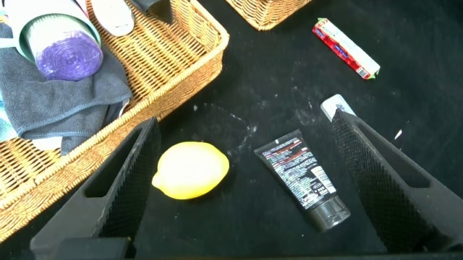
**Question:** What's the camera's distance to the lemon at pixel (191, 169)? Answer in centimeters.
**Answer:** 26 centimeters

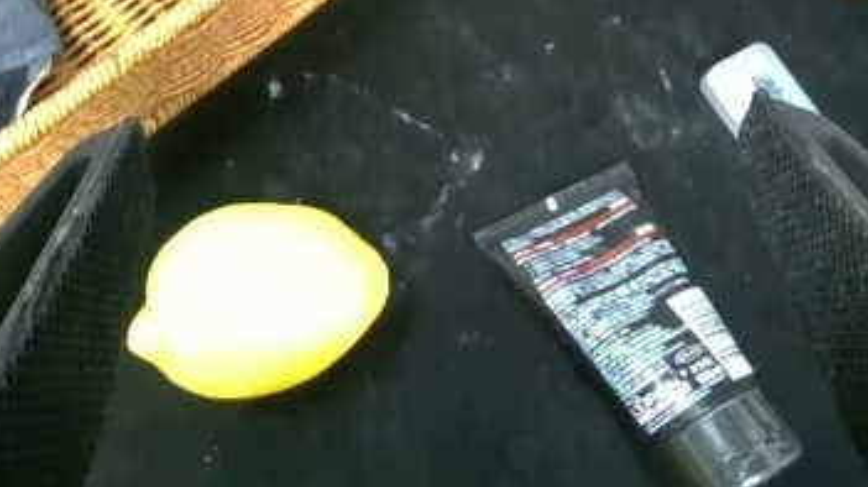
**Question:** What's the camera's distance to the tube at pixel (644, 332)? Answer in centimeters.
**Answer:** 29 centimeters

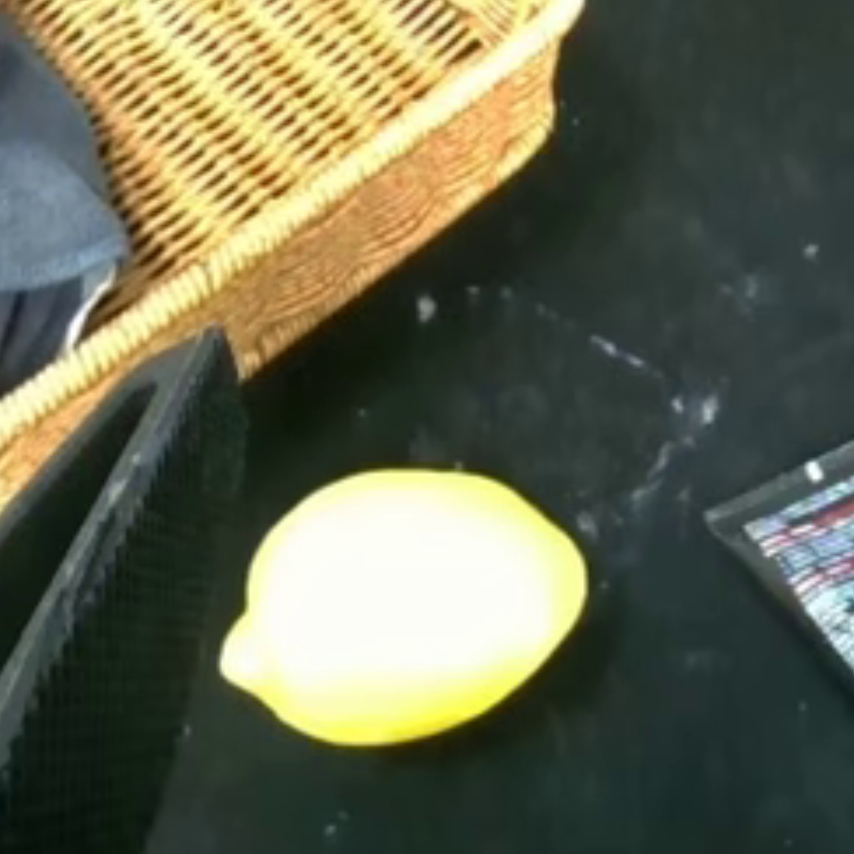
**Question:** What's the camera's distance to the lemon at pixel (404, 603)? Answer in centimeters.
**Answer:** 26 centimeters

